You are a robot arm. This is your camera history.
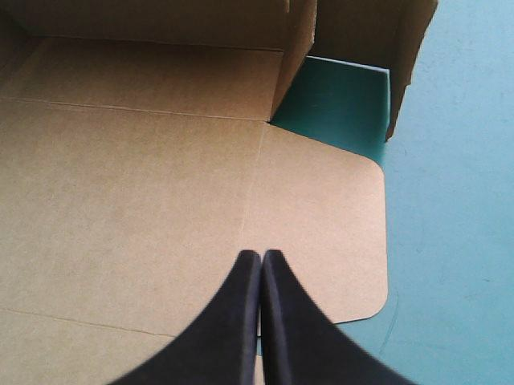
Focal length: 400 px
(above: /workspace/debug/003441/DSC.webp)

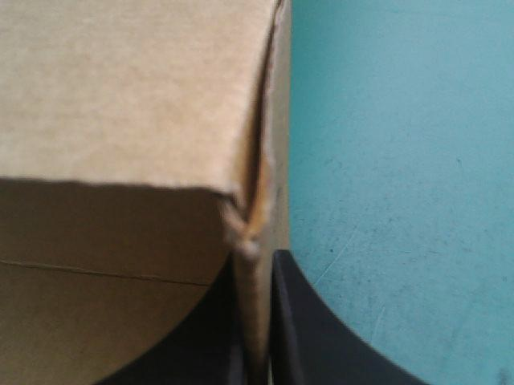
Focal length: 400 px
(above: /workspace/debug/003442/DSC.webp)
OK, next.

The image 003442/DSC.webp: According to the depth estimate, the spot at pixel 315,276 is 27 centimetres from the camera.
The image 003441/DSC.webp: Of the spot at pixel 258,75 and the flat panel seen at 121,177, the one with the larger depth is the spot at pixel 258,75.
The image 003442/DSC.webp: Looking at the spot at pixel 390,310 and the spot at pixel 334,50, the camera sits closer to the spot at pixel 390,310.
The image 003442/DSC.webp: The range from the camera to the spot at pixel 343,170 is 31 centimetres.
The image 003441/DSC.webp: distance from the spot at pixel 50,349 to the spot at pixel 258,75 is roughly 27 centimetres
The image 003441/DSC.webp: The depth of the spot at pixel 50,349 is 23 centimetres.
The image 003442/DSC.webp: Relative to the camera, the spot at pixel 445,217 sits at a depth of 28 centimetres.
